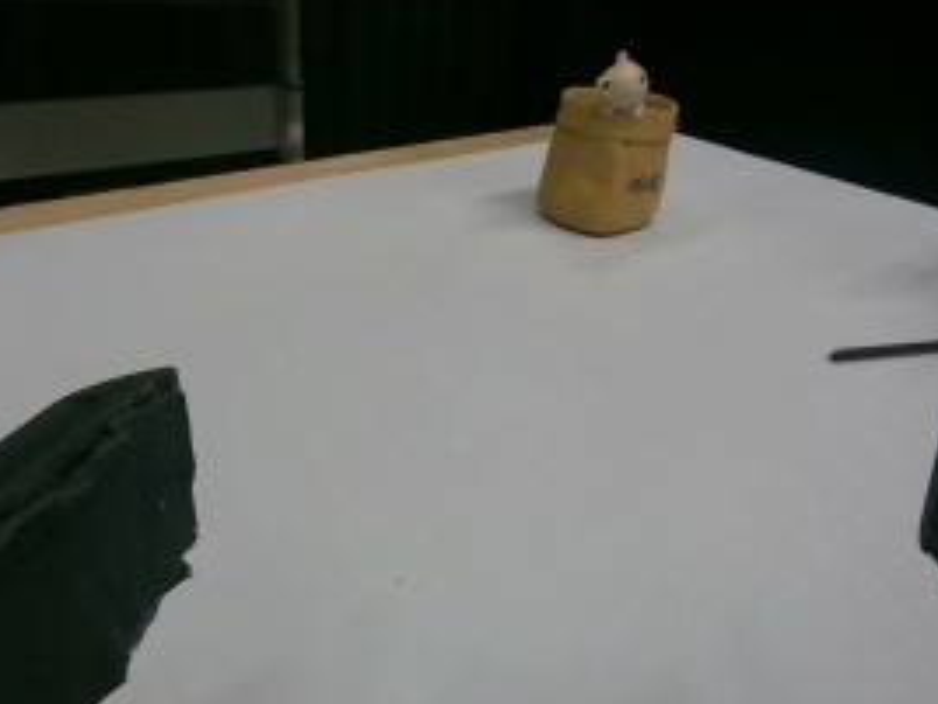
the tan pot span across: 7.3 centimeters
